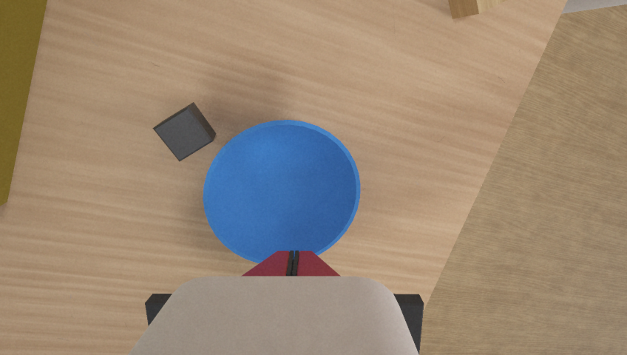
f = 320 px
Of the surface at (569, 39) and the bowl located at (281, 190), the one farther from the camera is the surface at (569, 39).
From where the picture was taken, the block located at (185, 132) is about nineteen centimetres away.
A straight line from the bowl located at (281, 190) to the block located at (185, 132) would be eight centimetres long.
The estimated depth of the surface at (24, 264) from the camera is twenty-three centimetres.
A string stretched from the surface at (569, 39) to the surface at (313, 11) would measure one hundred twenty-one centimetres.
The vector from the surface at (428, 44) to the surface at (24, 264) has a length of thirty-three centimetres.
The distance from the camera to the surface at (313, 11) comes out to twenty-one centimetres.
Between the surface at (428, 44) and the surface at (568, 243), the lens is nearest to the surface at (428, 44).
